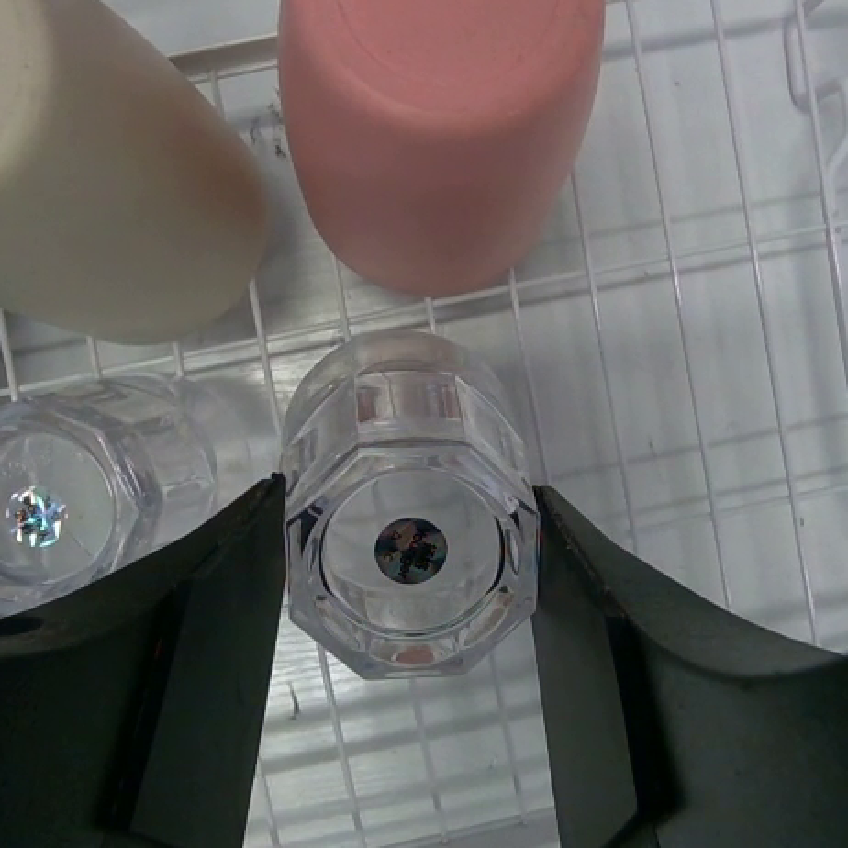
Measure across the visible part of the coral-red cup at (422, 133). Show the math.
Physical span ≈ 6.0 cm
Endpoints: (287, 133), (582, 133)
Span in the image = 582 − 287 = 295 px
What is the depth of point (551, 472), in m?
0.273
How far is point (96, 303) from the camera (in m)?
0.167
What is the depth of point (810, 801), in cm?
4.4
